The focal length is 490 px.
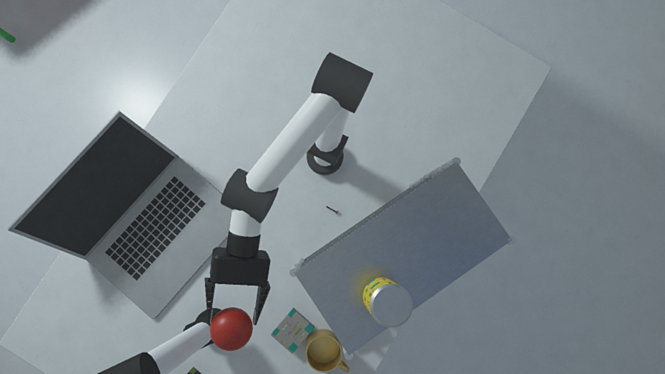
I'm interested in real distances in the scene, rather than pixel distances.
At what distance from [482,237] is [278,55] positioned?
0.773 metres

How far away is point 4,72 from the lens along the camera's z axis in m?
1.987

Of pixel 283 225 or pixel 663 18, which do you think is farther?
pixel 663 18

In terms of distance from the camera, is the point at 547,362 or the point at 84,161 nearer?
the point at 84,161

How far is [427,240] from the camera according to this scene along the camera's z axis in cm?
87.5

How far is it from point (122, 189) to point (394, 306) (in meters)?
0.807

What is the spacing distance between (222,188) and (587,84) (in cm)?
162.1

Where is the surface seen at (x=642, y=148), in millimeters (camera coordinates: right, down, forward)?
(1292, -162, 2036)

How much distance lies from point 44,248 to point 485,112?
5.627 ft

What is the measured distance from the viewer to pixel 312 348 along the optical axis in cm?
126.3

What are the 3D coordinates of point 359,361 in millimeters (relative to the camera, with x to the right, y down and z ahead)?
(70, 451, 1267)

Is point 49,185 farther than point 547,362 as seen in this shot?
No

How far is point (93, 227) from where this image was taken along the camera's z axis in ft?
4.024

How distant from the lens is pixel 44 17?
2015mm

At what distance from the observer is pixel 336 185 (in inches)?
51.66

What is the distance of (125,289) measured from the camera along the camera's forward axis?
125.6 centimetres

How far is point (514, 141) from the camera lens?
6.635 feet
